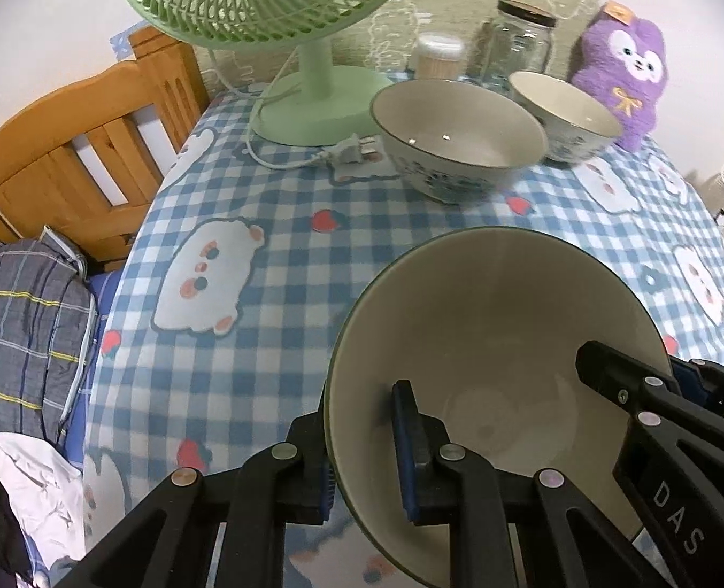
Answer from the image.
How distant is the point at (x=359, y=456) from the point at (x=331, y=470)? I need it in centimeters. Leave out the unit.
1.5

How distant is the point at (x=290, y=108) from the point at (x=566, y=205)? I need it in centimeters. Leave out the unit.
28.7

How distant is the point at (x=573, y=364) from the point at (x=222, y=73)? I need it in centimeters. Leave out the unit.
51.1

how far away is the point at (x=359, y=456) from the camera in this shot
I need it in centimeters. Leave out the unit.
9.0

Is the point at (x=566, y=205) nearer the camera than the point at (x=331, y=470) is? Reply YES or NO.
NO.

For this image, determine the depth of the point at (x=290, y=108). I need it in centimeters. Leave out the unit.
29.6

